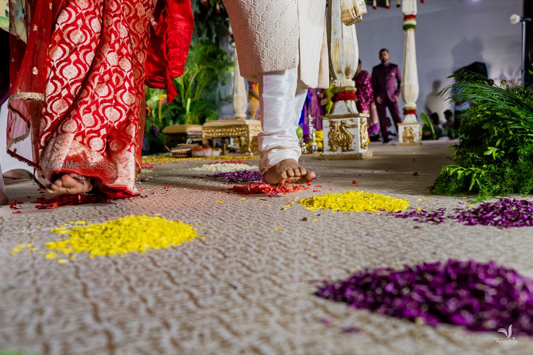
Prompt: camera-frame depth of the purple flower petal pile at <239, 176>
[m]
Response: Looks like 2.450 m.

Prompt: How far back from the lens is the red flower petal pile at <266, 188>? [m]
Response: Depth: 1.980 m.

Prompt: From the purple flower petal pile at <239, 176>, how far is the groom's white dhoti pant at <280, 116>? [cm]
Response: 54.2 cm or so.

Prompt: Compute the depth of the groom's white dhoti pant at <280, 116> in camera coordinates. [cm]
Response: That's 196.5 cm.

